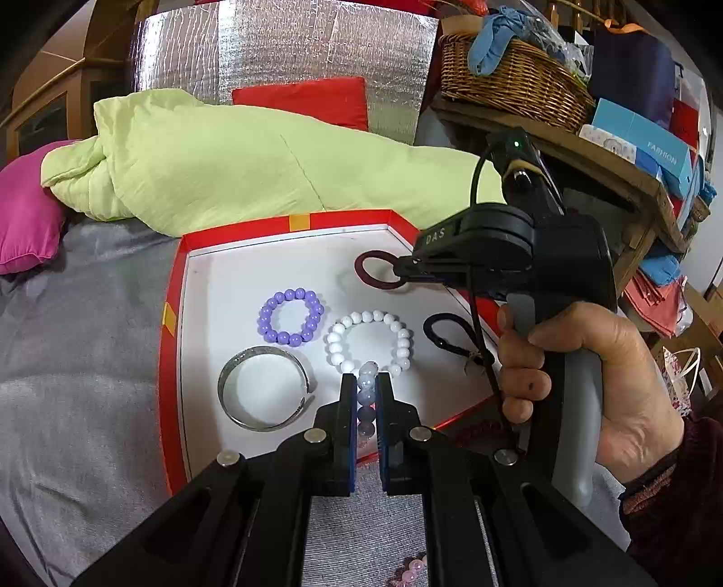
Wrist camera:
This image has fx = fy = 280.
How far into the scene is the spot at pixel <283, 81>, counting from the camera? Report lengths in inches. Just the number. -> 24.0
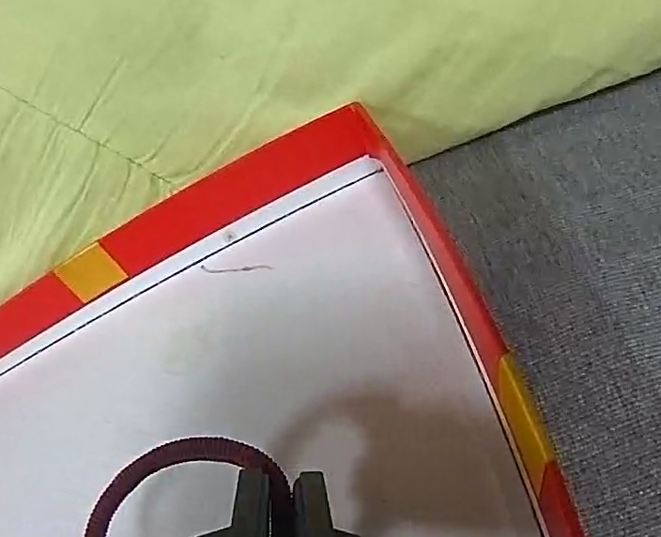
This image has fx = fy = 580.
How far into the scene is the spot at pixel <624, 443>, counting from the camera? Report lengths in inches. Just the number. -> 4.7
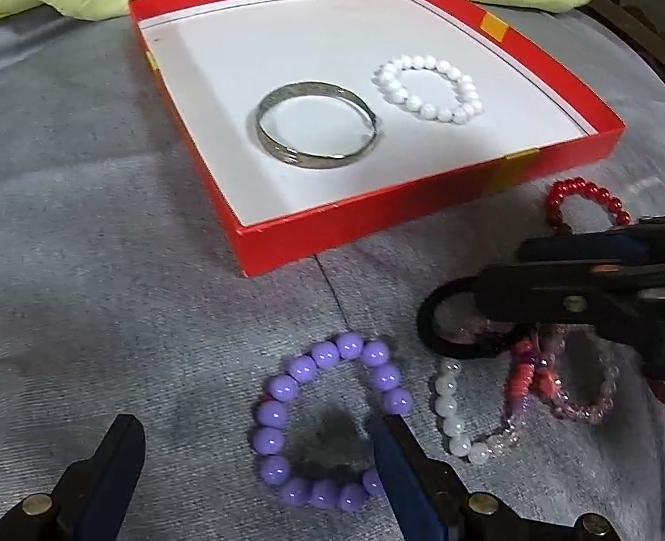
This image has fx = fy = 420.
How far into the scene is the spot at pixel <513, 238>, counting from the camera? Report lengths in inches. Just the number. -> 7.4
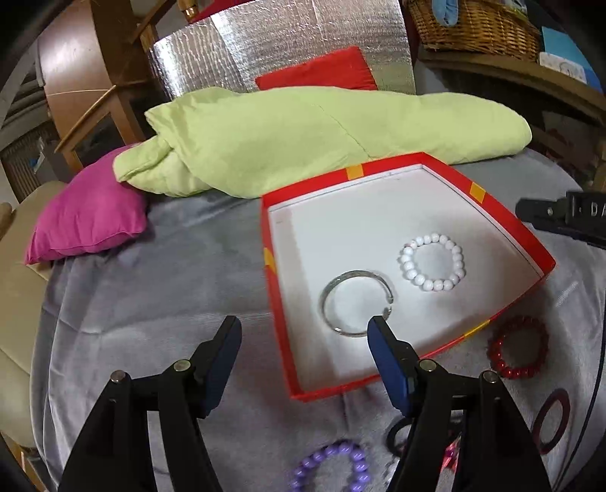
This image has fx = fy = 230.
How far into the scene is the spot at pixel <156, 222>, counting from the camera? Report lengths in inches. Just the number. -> 16.6
